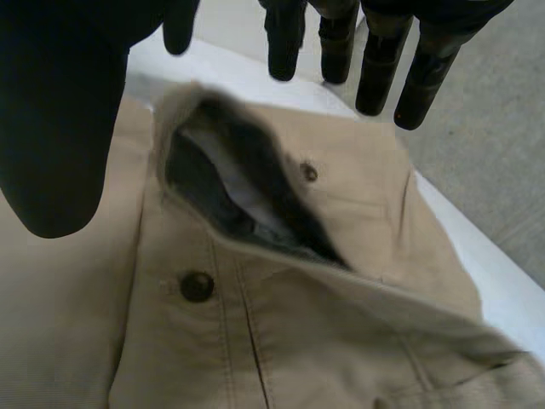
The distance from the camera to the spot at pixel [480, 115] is 0.636m.
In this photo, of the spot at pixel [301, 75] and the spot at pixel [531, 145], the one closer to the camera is the spot at pixel [531, 145].
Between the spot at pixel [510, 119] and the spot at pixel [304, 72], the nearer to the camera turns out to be the spot at pixel [510, 119].
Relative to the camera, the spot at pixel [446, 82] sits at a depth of 0.681m.
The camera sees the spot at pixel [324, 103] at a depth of 0.736m.
